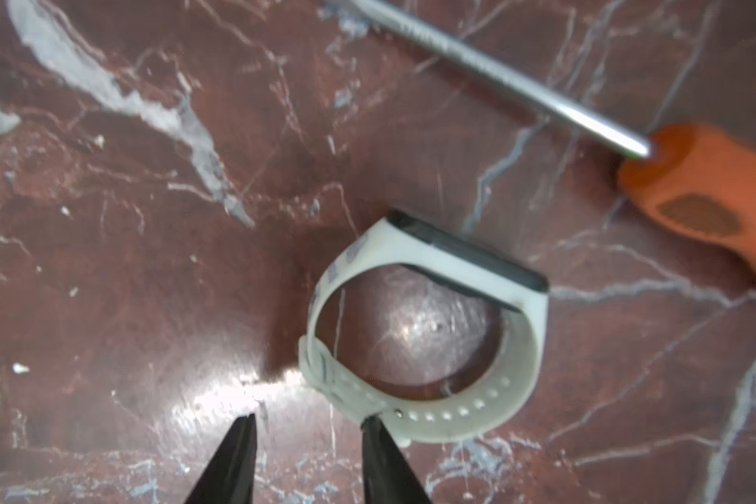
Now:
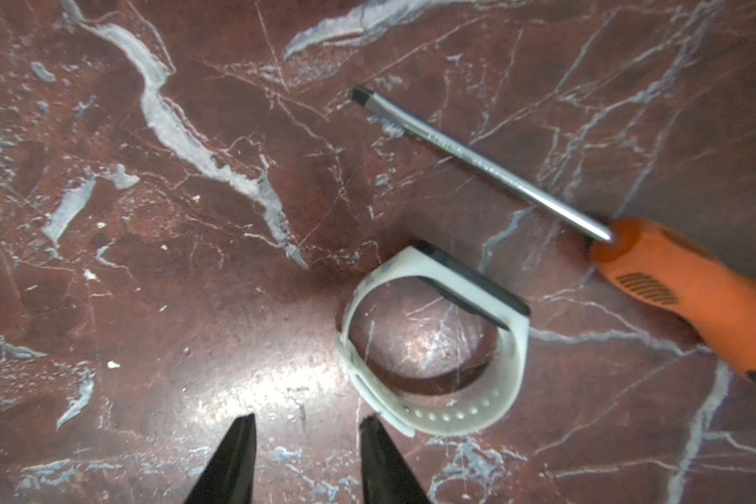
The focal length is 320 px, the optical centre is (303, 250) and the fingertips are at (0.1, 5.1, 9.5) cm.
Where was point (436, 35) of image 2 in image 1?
out of view
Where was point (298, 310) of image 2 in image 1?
[247, 281]
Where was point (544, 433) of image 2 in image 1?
[560, 414]
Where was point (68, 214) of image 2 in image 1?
out of view
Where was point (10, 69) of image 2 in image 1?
out of view
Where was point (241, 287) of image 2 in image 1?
[171, 257]
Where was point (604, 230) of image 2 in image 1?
[641, 143]
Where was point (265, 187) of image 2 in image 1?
[188, 119]
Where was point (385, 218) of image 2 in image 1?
[351, 151]
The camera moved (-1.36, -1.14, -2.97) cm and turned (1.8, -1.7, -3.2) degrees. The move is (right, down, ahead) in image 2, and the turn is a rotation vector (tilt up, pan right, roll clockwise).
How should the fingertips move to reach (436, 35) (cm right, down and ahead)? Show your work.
Match in image 1: out of view, so can't triangulate
Depth ≈ 11.0 cm
Right of the camera ≈ 4.6 cm
Down from the camera ≈ -6.9 cm
From the fingertips = (right, down, depth) - fingertips = (4.6, -6.9, 11.0) - (0.1, 5.1, 9.5) = (4.5, -12.0, 1.5) cm
Between the fingers? no
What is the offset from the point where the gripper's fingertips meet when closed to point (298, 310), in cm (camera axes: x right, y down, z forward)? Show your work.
Match in image 1: (247, 281)
Lens distortion: small
With the camera's turn undone = (247, 281) rotated by (-1.8, 1.7, 3.2) degrees = (255, 288)
Parallax in x = 255 - 298 = -43 px
Pixels from centre = 255 - 303 = -48 px
Depth = (focal length × move right - pixels from centre × move ahead) / parallax = (320 × (-1.36) - (-48) × (-2.97)) / (-43) = (-435.2 - 142.56) / (-43) = -577.76 / (-43) = 13.4 cm
Right of the camera ≈ -0.2 cm
Down from the camera ≈ 2.3 cm
From the fingertips = (right, down, depth) - fingertips = (-0.2, 2.3, 13.4) - (0.1, 5.1, 9.5) = (-0.3, -2.8, 3.9) cm
Between the fingers? no
